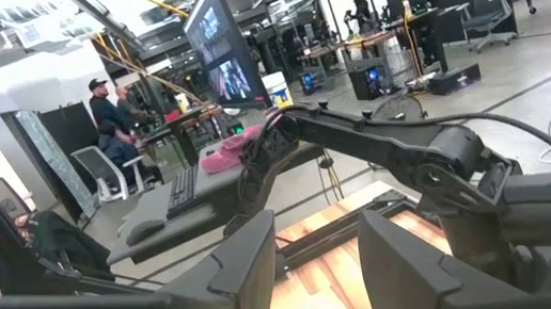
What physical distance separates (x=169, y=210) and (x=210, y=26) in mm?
610

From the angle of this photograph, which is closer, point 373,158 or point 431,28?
point 373,158

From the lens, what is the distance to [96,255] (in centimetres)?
163.4

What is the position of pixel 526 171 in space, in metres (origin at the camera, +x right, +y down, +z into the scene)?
(1.625, 0.107, 2.155)

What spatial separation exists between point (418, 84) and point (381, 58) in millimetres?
761

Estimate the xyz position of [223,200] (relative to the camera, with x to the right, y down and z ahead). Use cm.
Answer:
(-16.3, 14.7, 109.1)

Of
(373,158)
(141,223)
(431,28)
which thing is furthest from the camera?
(431,28)

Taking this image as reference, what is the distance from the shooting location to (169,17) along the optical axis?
5536 mm

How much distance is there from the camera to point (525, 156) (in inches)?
91.41

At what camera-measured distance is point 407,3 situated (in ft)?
14.618

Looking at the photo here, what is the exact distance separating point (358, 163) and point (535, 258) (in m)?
3.072

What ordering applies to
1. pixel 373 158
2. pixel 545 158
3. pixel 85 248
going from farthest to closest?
pixel 545 158 > pixel 85 248 > pixel 373 158

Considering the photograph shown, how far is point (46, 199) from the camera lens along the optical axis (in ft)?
16.286

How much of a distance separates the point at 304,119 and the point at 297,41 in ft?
18.566

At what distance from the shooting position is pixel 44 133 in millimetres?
4963

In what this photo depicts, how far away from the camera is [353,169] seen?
3.243 meters

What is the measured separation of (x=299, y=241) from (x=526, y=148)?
2372 millimetres

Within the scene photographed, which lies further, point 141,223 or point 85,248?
point 85,248

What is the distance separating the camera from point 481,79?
4.158 m

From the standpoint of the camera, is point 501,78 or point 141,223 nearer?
point 141,223

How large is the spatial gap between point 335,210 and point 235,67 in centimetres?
53.0

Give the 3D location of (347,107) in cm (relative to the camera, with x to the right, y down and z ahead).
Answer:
(107.3, -70.1, 512.2)

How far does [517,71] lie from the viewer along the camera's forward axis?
12.749ft
